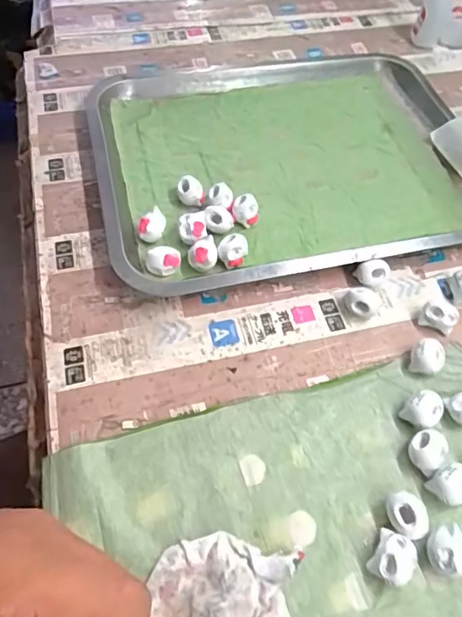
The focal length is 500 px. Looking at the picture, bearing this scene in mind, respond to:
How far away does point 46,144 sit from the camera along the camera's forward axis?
46.3 cm

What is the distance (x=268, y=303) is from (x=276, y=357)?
4.6cm

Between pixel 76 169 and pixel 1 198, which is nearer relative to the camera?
pixel 76 169

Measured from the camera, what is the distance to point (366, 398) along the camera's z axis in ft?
1.153

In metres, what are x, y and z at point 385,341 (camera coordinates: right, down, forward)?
(0.116, 0.024, 0.378)

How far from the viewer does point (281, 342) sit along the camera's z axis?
37.1 centimetres

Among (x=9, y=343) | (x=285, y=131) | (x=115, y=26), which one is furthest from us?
(x=9, y=343)

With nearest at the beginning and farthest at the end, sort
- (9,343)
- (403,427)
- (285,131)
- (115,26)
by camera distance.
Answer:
(403,427) < (285,131) < (115,26) < (9,343)

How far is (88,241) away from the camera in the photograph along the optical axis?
0.407 metres

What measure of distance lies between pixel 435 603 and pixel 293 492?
95 mm

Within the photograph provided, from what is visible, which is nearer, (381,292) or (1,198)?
(381,292)

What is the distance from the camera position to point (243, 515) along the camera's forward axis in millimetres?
307

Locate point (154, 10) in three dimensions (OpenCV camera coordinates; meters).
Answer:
(-0.096, -0.375, 0.606)

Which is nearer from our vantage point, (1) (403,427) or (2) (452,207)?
(1) (403,427)

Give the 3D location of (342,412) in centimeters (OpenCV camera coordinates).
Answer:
(7.5, 6.9, 34.5)

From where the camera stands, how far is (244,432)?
1.087 ft

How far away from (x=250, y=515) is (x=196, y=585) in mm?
47

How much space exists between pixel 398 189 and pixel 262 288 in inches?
6.97

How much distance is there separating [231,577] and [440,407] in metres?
0.167

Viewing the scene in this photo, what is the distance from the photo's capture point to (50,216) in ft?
1.372

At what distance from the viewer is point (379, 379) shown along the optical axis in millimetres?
358

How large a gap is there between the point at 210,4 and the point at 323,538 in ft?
2.018

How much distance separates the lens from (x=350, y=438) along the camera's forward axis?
337 millimetres
